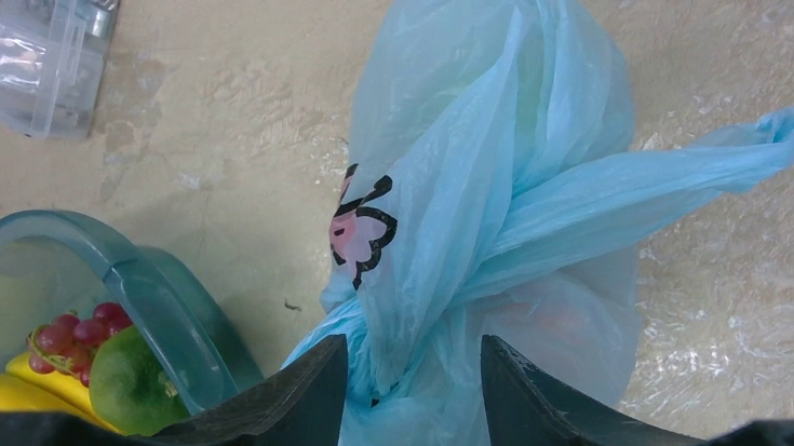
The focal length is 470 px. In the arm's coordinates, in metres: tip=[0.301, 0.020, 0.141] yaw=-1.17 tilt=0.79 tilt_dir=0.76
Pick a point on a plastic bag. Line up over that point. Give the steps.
Plastic bag: pixel (502, 202)
Spot straight below the gripper: (414, 347)
Offset right in the image ≈ 0.027 m
Offset up in the image ≈ 0.046 m
Image right, in the arm's axes = (cos(yaw), sin(yaw)) = (cos(-1.17), sin(-1.17)) = (0.390, -0.921)
Image up, in the arm's axes = (-sin(yaw), cos(yaw)) = (0.921, 0.390)
Move = offset right × image right + offset up × image up = 0.027 × (0.390, -0.921) + 0.046 × (0.921, 0.390) = (0.053, -0.007) m
Goal = tip + move = (0.301, 0.020) + (0.053, -0.007) = (0.354, 0.013) m
Length of the move = √(0.053² + (-0.007)²) = 0.053 m
Lined up before moving (within 0.02 m)? 0.053 ≥ 0.02, so no
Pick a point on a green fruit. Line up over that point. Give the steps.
Green fruit: pixel (137, 402)
Spot straight below the gripper: (414, 347)
Offset right in the image ≈ -0.181 m
Offset up in the image ≈ -0.059 m
Image right, in the arm's axes = (cos(yaw), sin(yaw)) = (cos(-1.17), sin(-1.17)) = (0.390, -0.921)
Image up, in the arm's axes = (-sin(yaw), cos(yaw)) = (0.921, 0.390)
Move = offset right × image right + offset up × image up = -0.181 × (0.390, -0.921) + (-0.059) × (0.921, 0.390) = (-0.125, 0.144) m
Goal = tip + move = (0.301, 0.020) + (-0.125, 0.144) = (0.176, 0.164) m
Length of the move = √((-0.125)² + 0.144²) = 0.191 m
Lined up before moving (within 0.02 m)? 0.191 ≥ 0.02, so no
